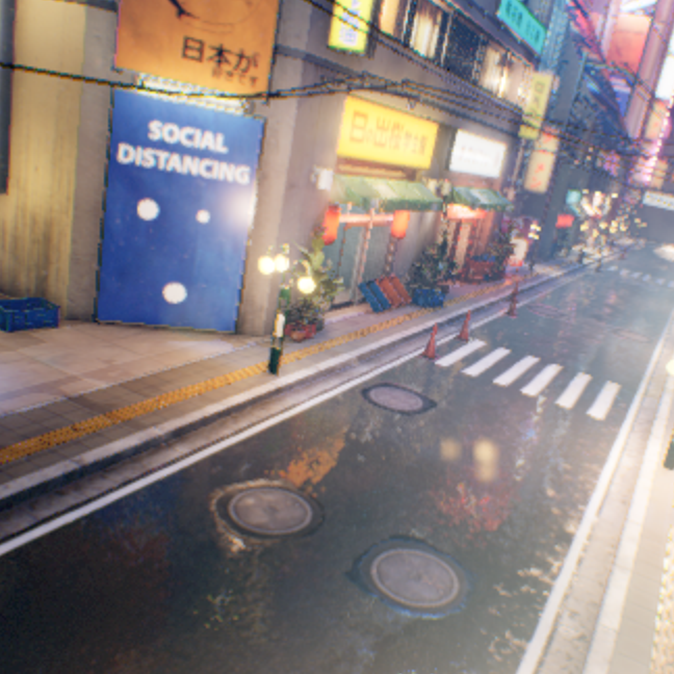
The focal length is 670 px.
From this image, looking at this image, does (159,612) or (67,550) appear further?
(67,550)

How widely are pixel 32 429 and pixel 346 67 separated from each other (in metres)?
9.59

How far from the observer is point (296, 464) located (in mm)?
9913

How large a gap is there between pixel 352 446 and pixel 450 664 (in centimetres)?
463

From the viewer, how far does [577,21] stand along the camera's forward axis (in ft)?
134

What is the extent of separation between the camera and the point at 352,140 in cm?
1571

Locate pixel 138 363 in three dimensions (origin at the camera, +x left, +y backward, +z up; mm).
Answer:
(3365, -12157, -455)

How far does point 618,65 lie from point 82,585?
5767 centimetres

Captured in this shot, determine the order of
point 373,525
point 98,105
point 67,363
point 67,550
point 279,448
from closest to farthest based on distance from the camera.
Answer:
1. point 67,550
2. point 373,525
3. point 279,448
4. point 67,363
5. point 98,105

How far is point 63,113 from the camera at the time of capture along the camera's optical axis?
504 inches

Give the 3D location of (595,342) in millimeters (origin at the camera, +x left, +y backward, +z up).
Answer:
(-8471, -20682, -168)

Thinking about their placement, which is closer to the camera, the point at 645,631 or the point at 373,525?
the point at 645,631

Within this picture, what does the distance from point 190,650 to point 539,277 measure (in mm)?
26816

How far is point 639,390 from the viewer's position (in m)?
16.4

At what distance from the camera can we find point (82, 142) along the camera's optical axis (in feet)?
41.8

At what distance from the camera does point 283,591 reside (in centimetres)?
721

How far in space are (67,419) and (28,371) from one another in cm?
182

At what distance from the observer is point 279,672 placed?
20.2ft

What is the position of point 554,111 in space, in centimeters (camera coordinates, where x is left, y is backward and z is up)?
(-1235, -3615, 1268)

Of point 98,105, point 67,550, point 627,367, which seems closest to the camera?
point 67,550

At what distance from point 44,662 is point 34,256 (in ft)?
31.4

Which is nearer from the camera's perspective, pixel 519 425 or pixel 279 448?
pixel 279 448

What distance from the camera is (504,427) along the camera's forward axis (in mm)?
12548
